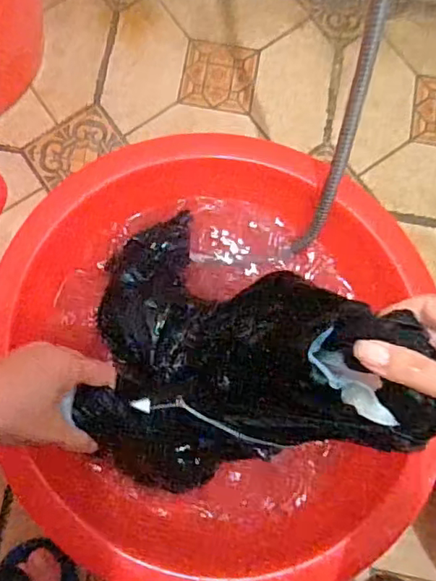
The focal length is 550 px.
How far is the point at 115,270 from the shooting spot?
602 millimetres

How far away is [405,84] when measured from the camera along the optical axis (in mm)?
756

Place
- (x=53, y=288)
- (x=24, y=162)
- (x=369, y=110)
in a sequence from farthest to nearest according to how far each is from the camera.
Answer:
(x=369, y=110) → (x=24, y=162) → (x=53, y=288)

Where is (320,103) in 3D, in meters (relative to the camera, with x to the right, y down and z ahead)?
(0.123, -0.240, 0.732)

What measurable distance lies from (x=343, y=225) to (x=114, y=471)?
0.34 meters

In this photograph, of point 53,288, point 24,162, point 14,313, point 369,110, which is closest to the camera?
point 14,313

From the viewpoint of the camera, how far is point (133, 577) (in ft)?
1.60

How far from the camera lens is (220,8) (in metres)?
0.73

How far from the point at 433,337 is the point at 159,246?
308 millimetres

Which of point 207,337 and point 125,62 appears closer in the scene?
point 207,337

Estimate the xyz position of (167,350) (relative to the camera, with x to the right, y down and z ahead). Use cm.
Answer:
(-5.6, 6.0, 56.3)

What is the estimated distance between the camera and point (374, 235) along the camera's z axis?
0.57 metres

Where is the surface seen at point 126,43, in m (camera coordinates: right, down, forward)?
(-0.125, -0.330, 0.709)

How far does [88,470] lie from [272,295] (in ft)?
0.85

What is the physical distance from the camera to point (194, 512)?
57.7 centimetres

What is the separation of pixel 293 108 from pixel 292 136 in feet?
0.12

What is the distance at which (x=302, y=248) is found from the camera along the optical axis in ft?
2.05

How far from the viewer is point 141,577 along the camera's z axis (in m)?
0.49

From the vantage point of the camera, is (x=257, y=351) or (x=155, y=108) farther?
(x=155, y=108)

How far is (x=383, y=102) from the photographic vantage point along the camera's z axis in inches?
29.84

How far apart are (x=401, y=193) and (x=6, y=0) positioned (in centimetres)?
52.9

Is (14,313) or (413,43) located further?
(413,43)

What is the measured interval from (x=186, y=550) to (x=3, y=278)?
1.084ft
